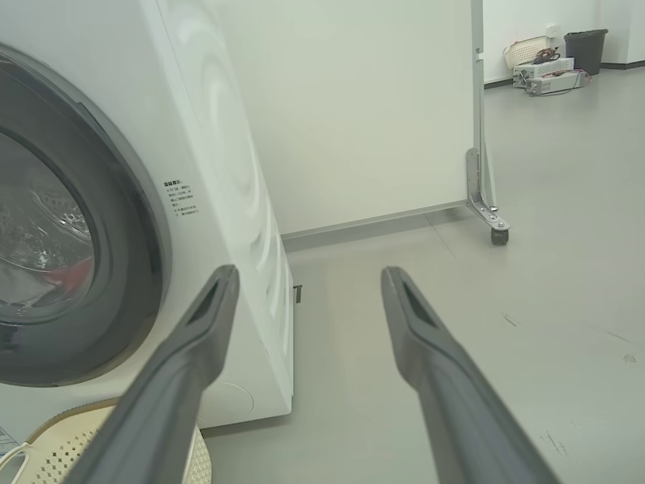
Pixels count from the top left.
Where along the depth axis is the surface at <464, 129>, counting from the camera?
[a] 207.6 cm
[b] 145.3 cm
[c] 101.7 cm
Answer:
[c]
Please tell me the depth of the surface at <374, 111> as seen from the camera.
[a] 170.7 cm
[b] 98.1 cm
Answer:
[b]
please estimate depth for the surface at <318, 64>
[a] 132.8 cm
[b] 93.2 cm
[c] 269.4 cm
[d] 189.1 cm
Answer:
[b]
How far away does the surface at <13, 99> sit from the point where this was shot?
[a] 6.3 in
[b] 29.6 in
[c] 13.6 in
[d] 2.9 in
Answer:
[c]
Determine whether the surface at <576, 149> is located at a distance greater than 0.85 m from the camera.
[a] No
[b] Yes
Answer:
[b]
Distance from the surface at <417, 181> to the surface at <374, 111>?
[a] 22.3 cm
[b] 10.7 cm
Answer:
[a]
